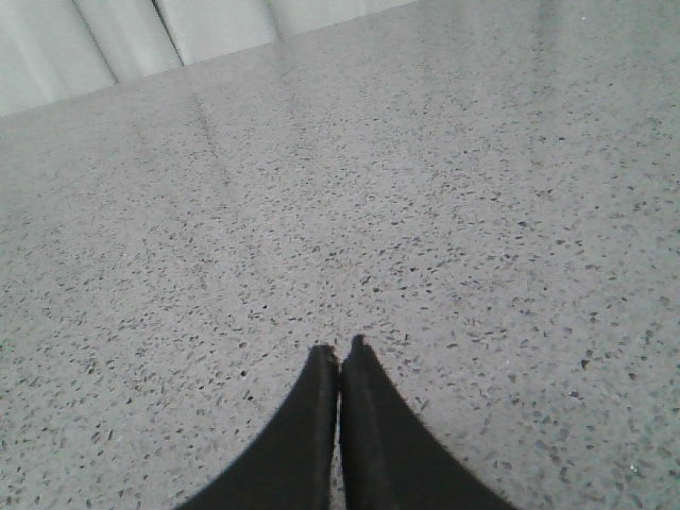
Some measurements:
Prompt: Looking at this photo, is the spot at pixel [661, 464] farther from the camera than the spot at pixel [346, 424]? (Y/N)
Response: Y

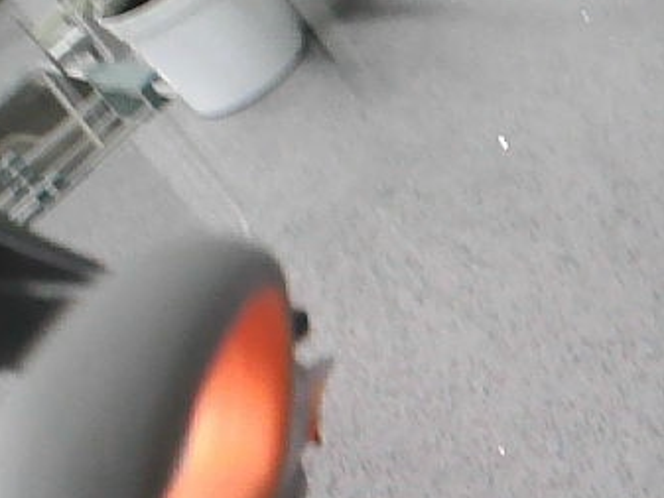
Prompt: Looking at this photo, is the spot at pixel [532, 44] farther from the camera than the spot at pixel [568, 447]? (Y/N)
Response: Y

